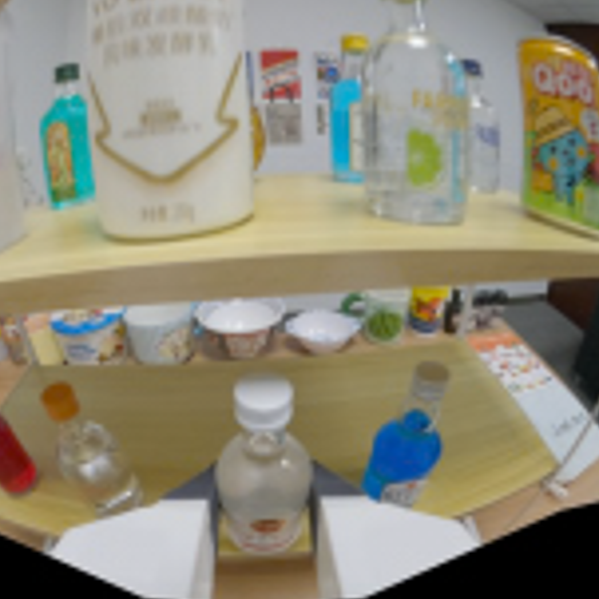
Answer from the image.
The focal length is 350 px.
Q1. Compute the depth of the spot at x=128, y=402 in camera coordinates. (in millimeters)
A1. The depth is 263 mm.

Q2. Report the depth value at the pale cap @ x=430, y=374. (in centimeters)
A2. Close to 15.0 cm.

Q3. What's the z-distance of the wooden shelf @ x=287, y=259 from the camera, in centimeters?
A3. Depth: 8.1 cm.

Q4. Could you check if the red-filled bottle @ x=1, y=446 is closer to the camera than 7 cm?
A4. No

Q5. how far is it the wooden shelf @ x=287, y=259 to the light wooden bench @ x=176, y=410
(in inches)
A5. Close to 8.9 in.

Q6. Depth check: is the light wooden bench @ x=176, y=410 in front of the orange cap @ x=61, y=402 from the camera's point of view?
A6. No

